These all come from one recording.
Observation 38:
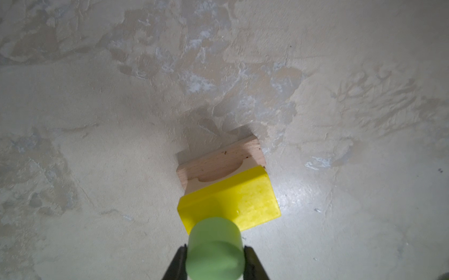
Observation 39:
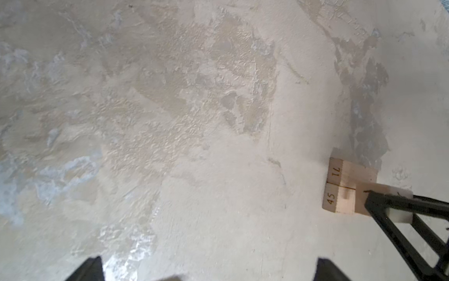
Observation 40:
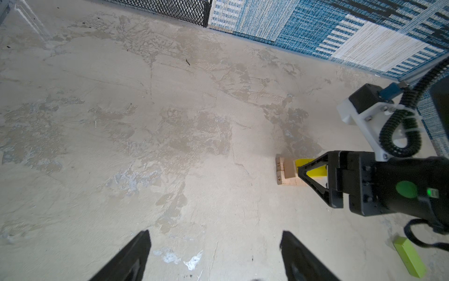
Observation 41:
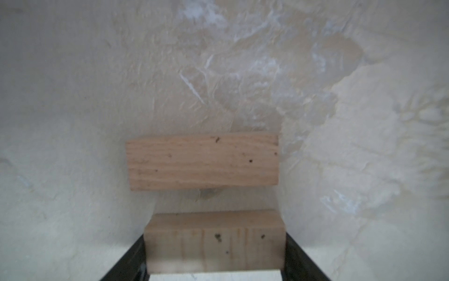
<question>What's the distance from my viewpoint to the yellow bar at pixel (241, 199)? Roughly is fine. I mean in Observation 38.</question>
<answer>approx. 0.11 m</answer>
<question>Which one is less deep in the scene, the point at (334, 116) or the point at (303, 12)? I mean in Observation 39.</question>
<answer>the point at (303, 12)</answer>
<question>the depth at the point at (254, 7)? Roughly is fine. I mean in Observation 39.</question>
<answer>approx. 0.21 m</answer>
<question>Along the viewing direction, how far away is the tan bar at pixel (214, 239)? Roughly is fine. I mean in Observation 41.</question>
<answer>approx. 0.08 m</answer>
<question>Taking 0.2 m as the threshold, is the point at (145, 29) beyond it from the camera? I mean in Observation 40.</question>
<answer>yes</answer>
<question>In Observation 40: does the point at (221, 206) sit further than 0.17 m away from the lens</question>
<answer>yes</answer>
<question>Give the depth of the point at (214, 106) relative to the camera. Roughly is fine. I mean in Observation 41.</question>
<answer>approx. 0.09 m</answer>
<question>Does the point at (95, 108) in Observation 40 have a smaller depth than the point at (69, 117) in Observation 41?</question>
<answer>no</answer>
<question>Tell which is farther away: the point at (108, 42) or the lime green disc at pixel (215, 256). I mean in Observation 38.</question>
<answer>the point at (108, 42)</answer>
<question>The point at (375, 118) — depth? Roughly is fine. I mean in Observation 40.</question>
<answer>approx. 0.20 m</answer>
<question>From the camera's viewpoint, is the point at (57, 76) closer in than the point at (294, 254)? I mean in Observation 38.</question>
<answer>yes</answer>
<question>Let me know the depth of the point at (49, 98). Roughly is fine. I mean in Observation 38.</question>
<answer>approx. 0.15 m</answer>
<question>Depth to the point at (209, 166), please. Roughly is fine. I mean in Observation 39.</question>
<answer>approx. 0.20 m</answer>
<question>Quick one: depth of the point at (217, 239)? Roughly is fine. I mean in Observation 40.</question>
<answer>approx. 0.25 m</answer>
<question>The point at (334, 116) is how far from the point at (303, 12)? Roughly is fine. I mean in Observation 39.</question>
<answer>approx. 0.11 m</answer>
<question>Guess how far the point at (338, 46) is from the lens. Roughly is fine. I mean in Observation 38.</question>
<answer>approx. 0.16 m</answer>
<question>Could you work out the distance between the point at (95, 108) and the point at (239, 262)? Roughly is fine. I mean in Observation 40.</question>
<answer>approx. 0.34 m</answer>
